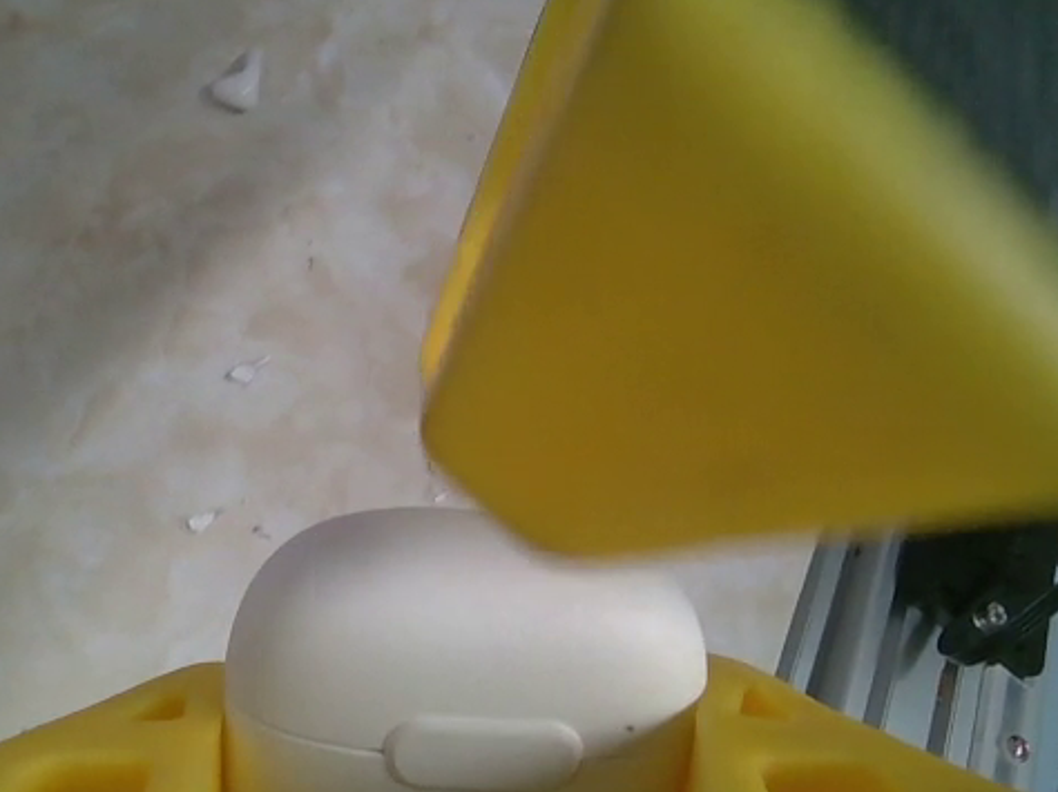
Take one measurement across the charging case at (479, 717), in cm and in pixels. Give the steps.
True size ≈ 4.0 cm
Opposite edges: (226, 717), (690, 717)
Size in pixels = 690 - 226 = 464 px
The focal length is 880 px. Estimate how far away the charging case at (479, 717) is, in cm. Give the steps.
Depth = focal length * true size / size in pixels = 880 * 4.0 / 464 = 7.6 cm
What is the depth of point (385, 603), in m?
0.073
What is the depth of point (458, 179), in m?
0.359
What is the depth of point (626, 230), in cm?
4.3
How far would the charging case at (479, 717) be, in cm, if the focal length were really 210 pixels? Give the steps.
Depth = focal length * true size / size in pixels = 210 * 4.0 / 464 = 1.8 cm
